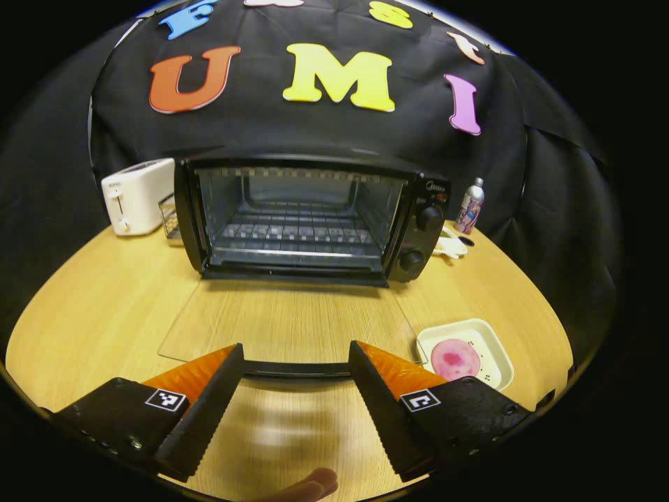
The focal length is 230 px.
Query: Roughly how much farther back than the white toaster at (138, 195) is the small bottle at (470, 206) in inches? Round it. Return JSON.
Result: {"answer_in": 8}
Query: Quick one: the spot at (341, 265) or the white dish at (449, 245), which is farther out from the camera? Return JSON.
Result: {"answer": "white dish at (449, 245)"}
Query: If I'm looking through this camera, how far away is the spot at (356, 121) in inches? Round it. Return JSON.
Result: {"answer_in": 21}
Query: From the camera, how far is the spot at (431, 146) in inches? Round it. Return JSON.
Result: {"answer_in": 24}
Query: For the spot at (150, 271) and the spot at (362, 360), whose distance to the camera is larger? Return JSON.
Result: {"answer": "spot at (150, 271)"}
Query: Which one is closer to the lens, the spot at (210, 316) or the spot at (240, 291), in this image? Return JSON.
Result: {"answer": "spot at (210, 316)"}
